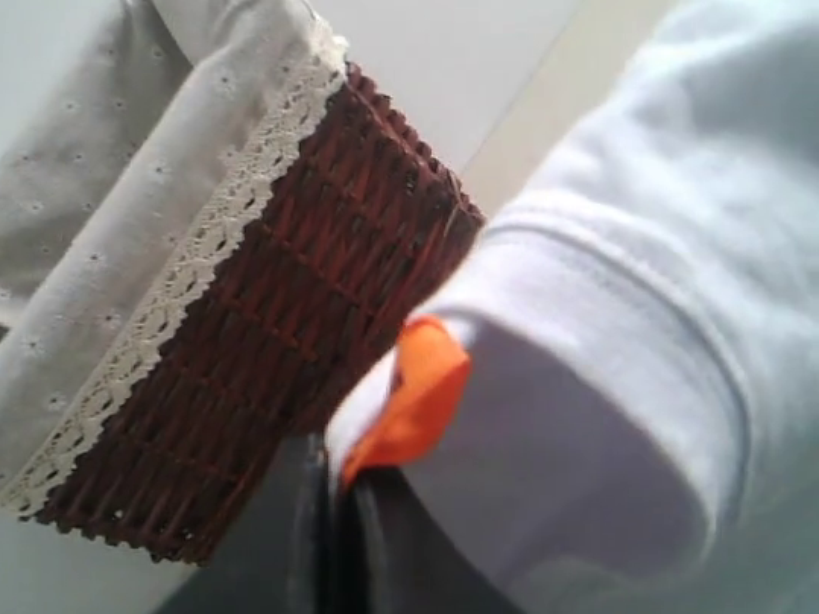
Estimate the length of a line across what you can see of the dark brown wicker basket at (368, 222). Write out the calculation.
Actual size ≈ 27.3 cm
Edge pixels: (138, 546), (420, 141)
Apparent size = sqrt((420 - 138)^2 + (546 - 141)^2) = 494 px
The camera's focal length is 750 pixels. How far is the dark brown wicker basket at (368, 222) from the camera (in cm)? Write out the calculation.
Depth = focal length * actual size / apparent size = 750 * 27.3 / 494 = 41.4 cm
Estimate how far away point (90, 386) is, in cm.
34.9
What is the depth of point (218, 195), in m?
0.333
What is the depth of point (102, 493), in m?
0.391
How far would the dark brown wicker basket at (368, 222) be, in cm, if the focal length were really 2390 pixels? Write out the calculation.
Depth = focal length * actual size / apparent size = 2390 * 27.3 / 494 = 132.1 cm
